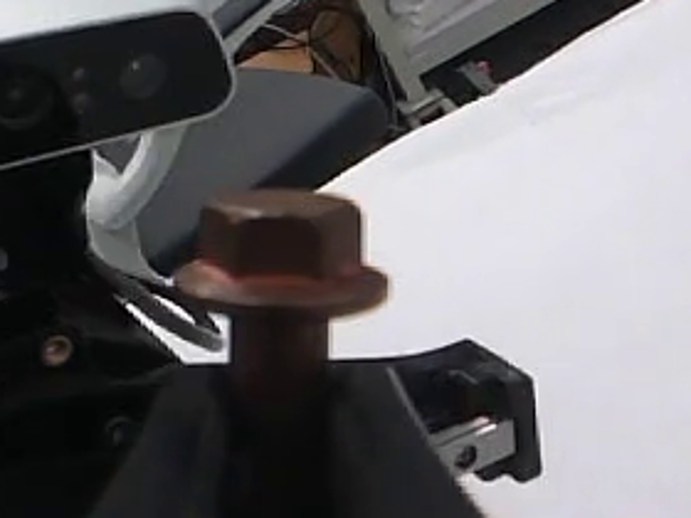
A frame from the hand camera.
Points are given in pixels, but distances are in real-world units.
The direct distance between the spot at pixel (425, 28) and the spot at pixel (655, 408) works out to 202.4 centimeters.
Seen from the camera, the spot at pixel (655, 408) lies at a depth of 43.5 centimeters.
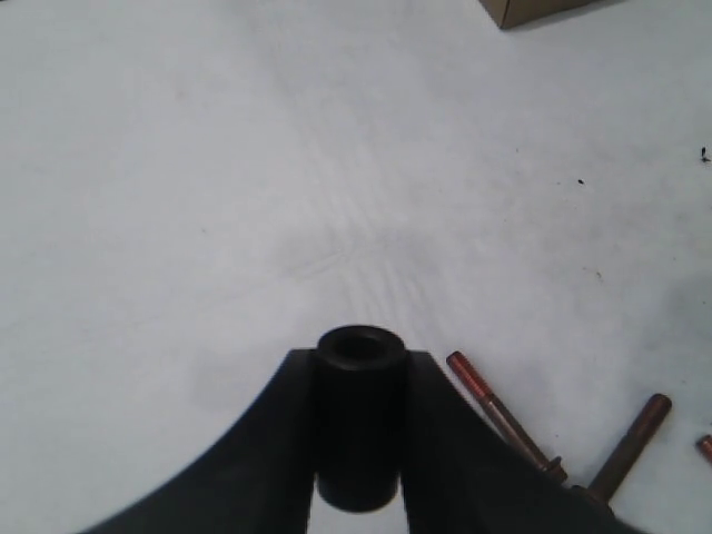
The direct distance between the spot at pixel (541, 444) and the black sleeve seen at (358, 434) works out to 19.0 centimeters.
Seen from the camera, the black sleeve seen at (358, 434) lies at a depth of 10.6 centimeters.
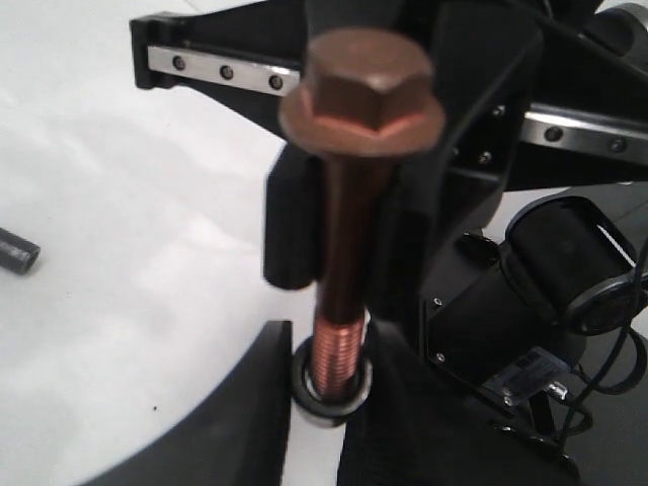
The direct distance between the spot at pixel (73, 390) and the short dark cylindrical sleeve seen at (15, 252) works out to 7.6 centimeters.
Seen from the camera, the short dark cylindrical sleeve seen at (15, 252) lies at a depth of 25.4 centimeters.
